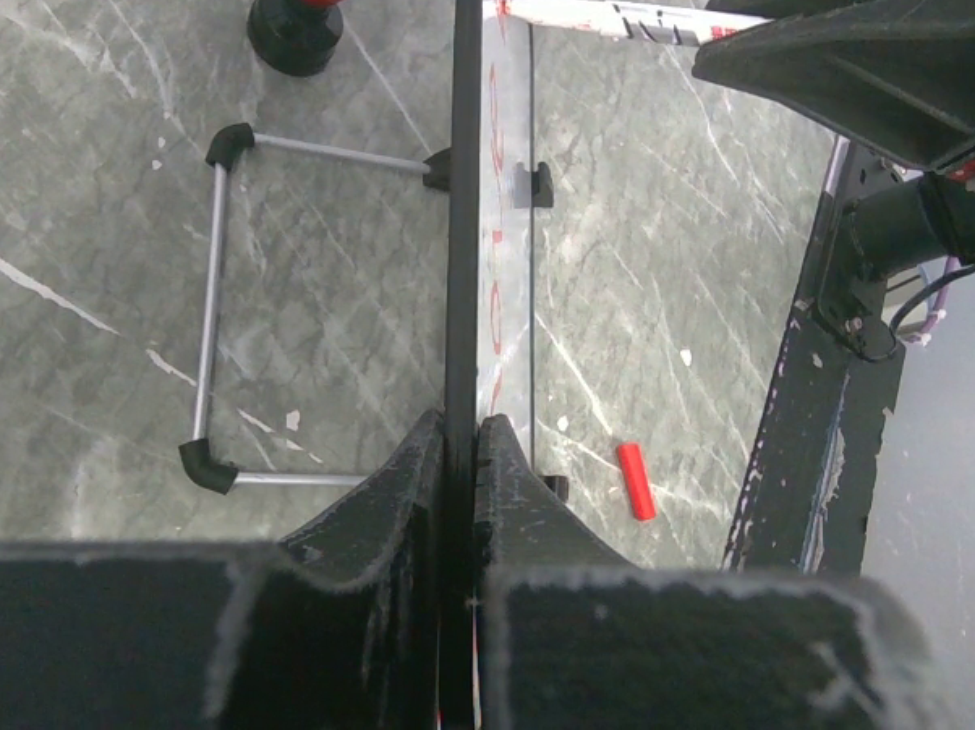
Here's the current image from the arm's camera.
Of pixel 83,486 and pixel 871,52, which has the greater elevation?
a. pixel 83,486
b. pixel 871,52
b
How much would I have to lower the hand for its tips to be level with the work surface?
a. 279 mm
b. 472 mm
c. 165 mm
c
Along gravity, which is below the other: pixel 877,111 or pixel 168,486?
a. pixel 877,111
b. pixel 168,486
b
